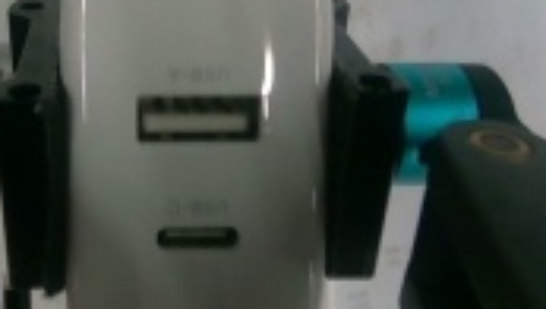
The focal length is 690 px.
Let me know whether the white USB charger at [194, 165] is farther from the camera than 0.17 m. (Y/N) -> N
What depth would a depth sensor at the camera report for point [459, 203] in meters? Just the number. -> 0.073
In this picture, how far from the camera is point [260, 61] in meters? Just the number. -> 0.088
